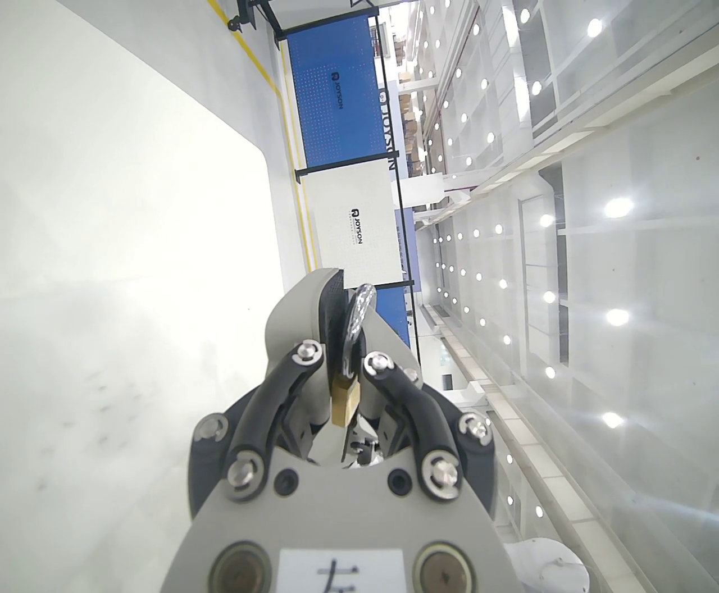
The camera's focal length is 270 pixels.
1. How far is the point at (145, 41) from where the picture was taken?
1.042 metres.
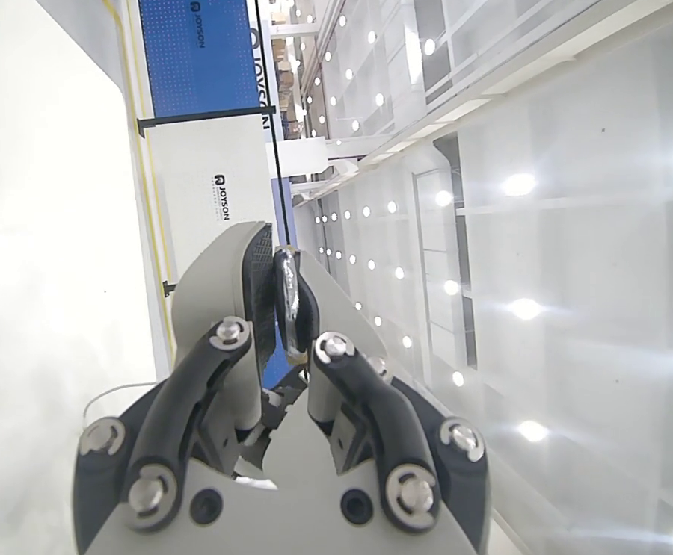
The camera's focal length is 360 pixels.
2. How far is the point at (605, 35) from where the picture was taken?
3.523 metres.
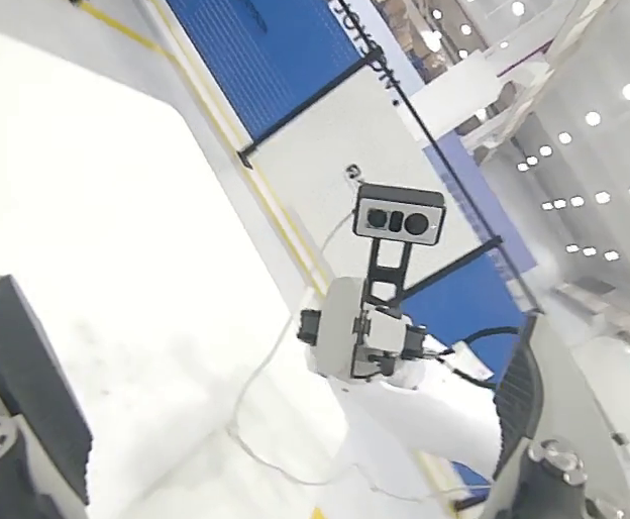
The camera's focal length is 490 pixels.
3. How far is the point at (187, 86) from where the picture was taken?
3.227 metres.
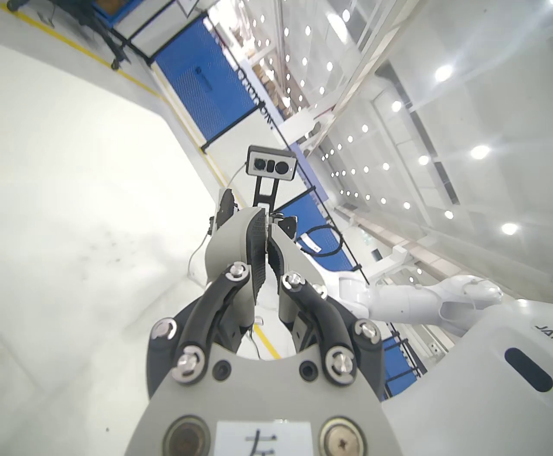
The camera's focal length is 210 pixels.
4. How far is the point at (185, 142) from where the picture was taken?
2.646 metres.
